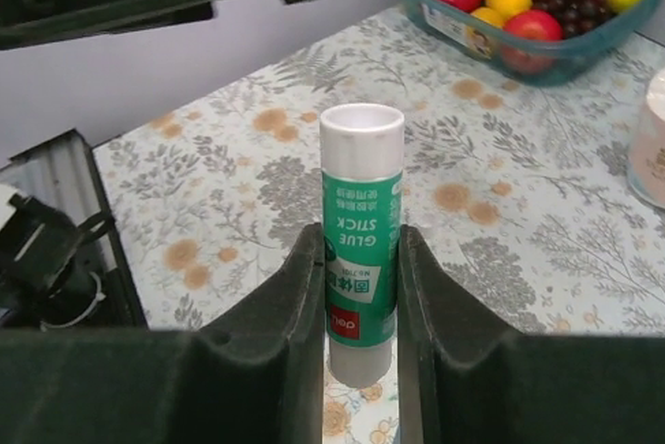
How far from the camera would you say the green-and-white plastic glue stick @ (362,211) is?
Roughly 12.1 centimeters.

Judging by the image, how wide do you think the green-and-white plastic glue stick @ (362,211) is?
Roughly 1.7 centimeters.

